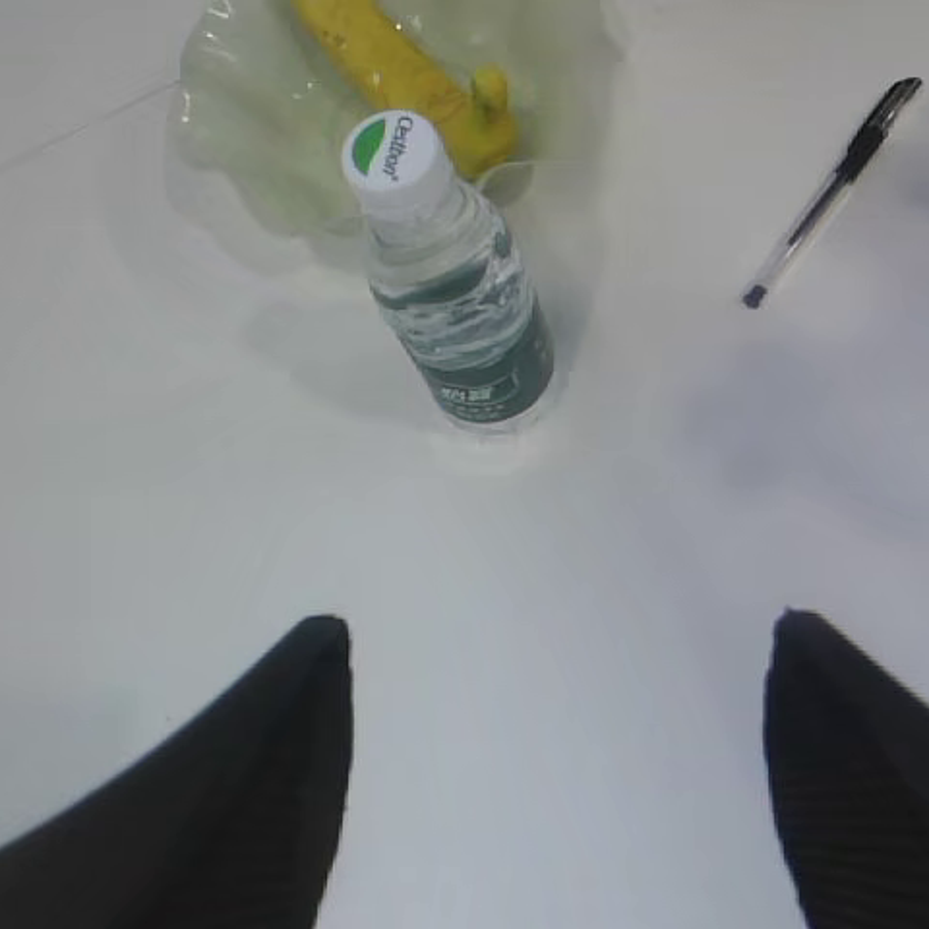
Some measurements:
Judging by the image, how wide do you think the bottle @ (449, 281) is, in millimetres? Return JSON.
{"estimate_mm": 53}

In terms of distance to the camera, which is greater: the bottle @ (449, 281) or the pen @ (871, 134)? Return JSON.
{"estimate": "pen"}

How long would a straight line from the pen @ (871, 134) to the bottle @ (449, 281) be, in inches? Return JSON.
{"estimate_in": 10.3}

